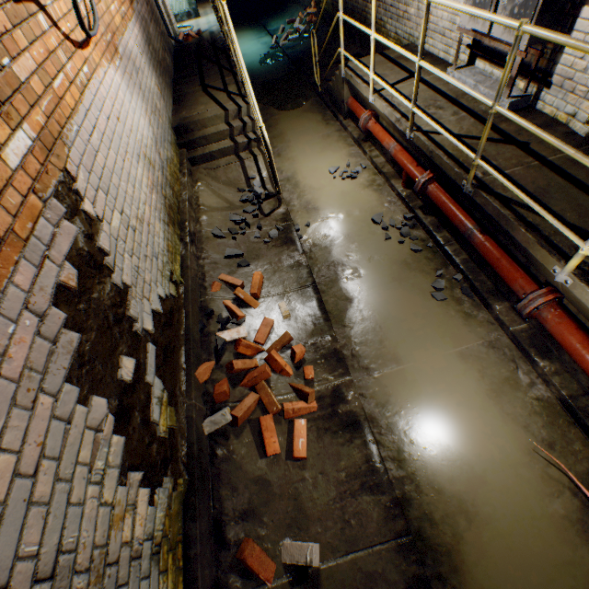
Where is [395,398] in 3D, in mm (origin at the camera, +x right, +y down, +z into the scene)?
(978, 1013, 2857)

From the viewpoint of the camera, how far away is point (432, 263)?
3.70m

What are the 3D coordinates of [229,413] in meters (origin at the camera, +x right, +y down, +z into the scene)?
(-0.56, 1.02, 2.53)

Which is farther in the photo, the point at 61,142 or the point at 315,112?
the point at 315,112

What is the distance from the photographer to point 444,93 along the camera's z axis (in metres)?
4.13

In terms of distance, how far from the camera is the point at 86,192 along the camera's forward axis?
199cm

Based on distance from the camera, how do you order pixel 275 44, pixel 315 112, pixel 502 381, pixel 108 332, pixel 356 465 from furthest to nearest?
pixel 275 44, pixel 315 112, pixel 502 381, pixel 356 465, pixel 108 332

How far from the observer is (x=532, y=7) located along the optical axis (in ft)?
9.61

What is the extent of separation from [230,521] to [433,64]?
256 inches

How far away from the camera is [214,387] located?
2.69 metres

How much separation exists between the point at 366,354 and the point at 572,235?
1.93 m

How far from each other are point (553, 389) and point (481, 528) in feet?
4.41

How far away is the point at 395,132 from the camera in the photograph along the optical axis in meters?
4.59

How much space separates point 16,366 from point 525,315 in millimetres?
3555

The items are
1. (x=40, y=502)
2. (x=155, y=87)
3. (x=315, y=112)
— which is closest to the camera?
(x=40, y=502)

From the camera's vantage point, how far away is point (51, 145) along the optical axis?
1763mm

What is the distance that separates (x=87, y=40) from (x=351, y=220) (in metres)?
3.45

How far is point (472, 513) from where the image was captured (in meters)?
2.28

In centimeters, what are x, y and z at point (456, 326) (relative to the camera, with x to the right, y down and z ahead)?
(175, 34, 318)

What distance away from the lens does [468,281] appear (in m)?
3.37

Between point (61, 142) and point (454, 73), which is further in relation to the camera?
point (454, 73)

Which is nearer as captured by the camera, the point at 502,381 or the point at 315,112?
the point at 502,381

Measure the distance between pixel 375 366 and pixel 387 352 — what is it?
0.69 feet
